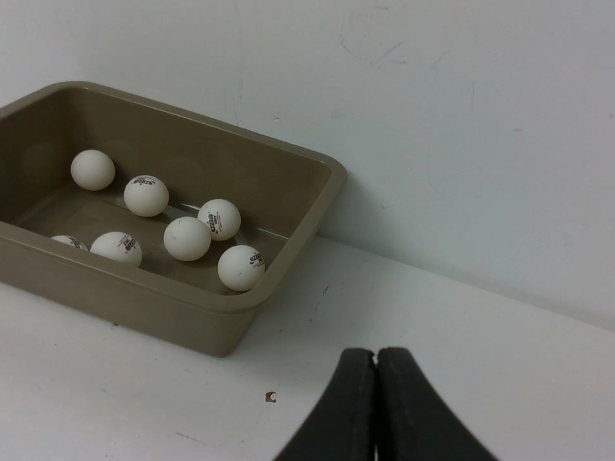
Q1. What's the distance from my viewpoint to the surface at (x=159, y=272) (cm)?
A1. 52.8cm

Q2. Distance of the surface at (x=254, y=276) from the lens (cm)?
A2. 50.0cm

Q3. If I'm looking through this camera, how far away is the bin @ (x=95, y=281) (cm)?
A3. 42.4cm

Q4. Give an estimate of the distance between the surface at (x=379, y=250) and the bin @ (x=95, y=281). Report lengths in cm.
A4. 28.2cm

Q5. Which has more distance from the camera: the surface at (x=400, y=315) or the surface at (x=152, y=289)?
A5. The surface at (x=400, y=315)

Q6. Estimate how far from the lens the surface at (x=379, y=250) is. Report lengths in cm.
A6. 59.6cm

Q7. Distance, the surface at (x=257, y=246) to the surface at (x=400, y=315) (cm)?
A7. 15.7cm

Q8. How far does the surface at (x=257, y=246) lie from the point of view of this shot (cm)?
A8. 57.7cm

